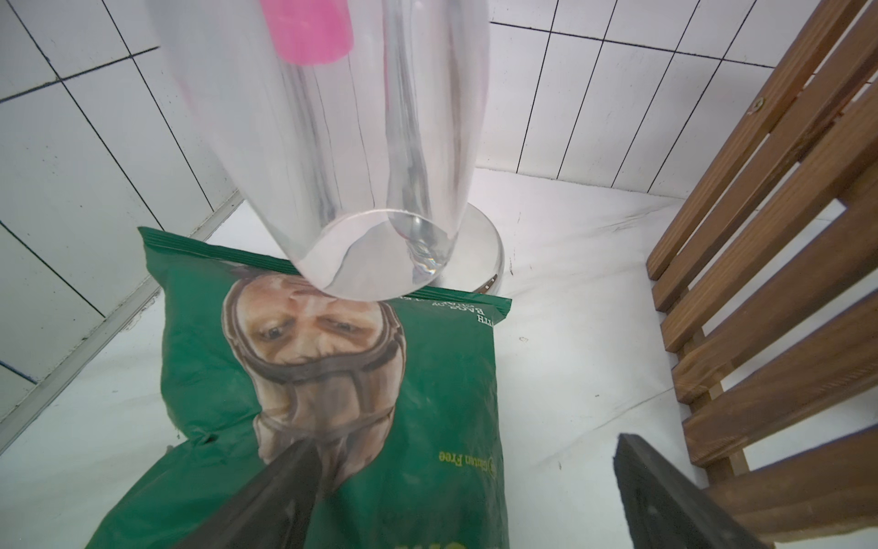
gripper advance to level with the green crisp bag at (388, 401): 3.0 cm.
